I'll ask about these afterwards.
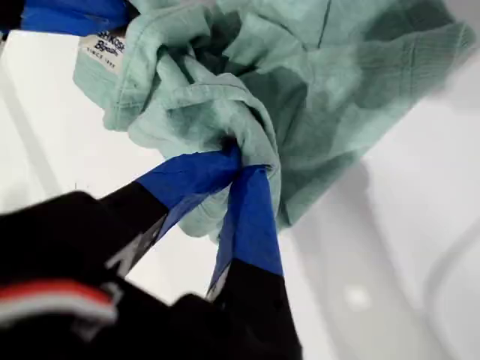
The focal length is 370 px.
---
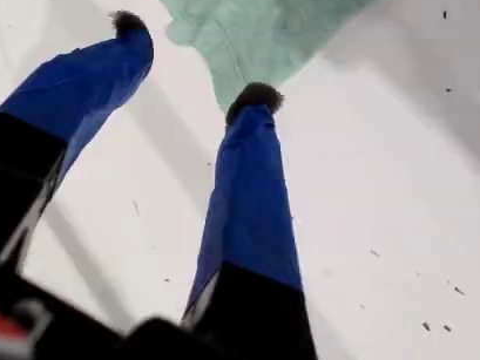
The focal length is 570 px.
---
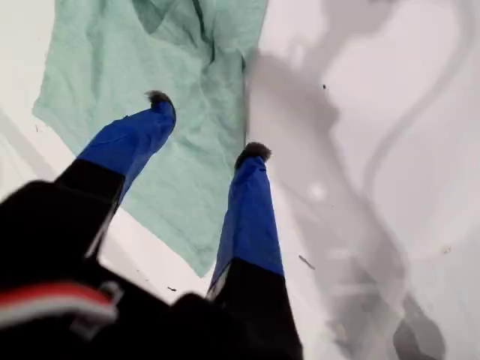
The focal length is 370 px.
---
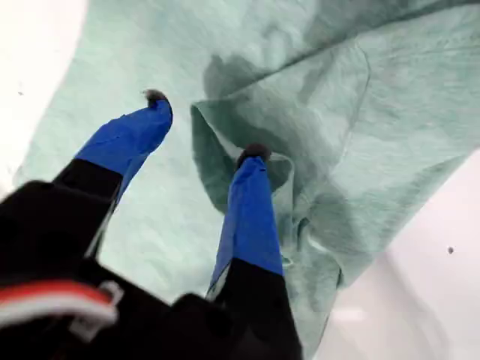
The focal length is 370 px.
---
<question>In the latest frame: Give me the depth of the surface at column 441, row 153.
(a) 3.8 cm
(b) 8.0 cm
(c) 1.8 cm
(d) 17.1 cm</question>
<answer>(d)</answer>
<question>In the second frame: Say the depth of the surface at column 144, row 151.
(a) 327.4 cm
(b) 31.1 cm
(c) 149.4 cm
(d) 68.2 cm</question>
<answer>(b)</answer>
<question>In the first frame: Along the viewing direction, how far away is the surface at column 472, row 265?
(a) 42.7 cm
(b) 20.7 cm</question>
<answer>(b)</answer>
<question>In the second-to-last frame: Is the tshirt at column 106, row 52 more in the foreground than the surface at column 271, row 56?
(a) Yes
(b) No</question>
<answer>(b)</answer>
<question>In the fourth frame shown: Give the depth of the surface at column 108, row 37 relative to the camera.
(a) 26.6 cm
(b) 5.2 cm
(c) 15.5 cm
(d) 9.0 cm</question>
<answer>(a)</answer>
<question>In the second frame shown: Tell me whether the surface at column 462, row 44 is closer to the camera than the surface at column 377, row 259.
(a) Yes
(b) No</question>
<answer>(a)</answer>
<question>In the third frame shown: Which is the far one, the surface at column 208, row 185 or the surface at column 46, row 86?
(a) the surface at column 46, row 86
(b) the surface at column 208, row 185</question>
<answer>(a)</answer>
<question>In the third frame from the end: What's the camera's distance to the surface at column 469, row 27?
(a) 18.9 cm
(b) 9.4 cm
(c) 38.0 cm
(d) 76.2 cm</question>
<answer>(a)</answer>
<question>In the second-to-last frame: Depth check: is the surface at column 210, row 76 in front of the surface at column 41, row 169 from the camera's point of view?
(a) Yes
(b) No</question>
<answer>(a)</answer>
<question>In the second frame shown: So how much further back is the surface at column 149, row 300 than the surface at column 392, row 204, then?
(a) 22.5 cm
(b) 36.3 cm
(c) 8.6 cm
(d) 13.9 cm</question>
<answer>(d)</answer>
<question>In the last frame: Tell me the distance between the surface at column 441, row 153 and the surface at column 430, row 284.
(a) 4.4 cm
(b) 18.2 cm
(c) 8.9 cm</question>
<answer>(c)</answer>
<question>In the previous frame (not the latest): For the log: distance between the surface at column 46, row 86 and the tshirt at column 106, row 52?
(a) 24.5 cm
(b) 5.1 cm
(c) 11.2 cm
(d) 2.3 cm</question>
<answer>(c)</answer>
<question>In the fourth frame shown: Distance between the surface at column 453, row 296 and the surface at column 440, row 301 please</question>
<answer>0.8 cm</answer>
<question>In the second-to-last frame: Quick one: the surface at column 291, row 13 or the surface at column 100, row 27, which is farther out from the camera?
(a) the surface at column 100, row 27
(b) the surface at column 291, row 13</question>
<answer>(a)</answer>
